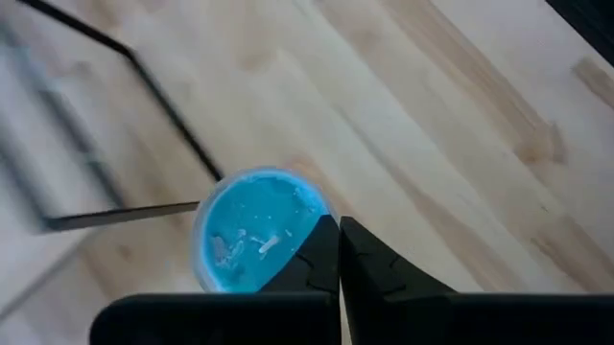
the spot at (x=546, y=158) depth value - 10 inches
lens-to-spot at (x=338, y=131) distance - 11 inches
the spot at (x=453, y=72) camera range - 11 inches
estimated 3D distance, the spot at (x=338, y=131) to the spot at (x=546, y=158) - 7 inches
